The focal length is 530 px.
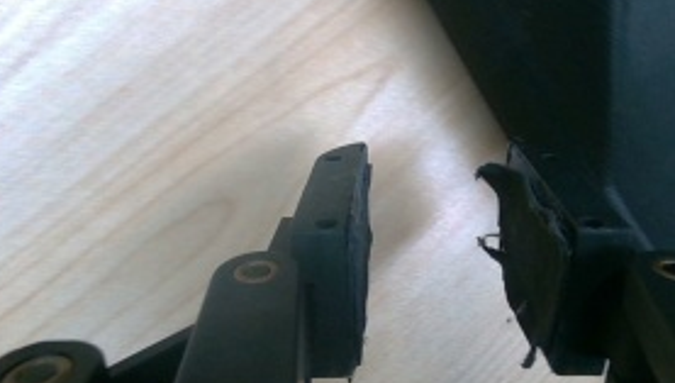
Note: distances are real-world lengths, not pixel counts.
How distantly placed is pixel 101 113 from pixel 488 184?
0.295 ft

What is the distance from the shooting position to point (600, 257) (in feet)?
0.244

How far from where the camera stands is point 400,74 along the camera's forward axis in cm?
12.6

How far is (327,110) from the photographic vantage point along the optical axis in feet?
0.409

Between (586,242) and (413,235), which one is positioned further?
(413,235)

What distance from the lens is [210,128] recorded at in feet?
0.399

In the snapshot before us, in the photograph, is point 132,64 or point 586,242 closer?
point 586,242

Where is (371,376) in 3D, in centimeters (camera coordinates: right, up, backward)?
(0.9, -4.6, -13.1)

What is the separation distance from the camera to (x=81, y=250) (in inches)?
4.74

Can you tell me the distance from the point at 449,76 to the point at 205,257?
0.235 ft

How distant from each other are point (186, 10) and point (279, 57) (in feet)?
0.070

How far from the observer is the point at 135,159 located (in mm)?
120

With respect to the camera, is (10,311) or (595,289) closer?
(595,289)

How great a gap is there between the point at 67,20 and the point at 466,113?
90 millimetres

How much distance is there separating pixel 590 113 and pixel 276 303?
8.1 cm

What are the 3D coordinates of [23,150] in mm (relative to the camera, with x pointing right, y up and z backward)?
(-65, 9, -117)

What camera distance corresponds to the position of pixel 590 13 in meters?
0.115

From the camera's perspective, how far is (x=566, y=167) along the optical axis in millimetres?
94

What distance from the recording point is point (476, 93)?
129 millimetres

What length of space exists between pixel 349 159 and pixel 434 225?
0.130 feet

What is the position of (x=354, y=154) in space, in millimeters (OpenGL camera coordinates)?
(4, 7, -107)
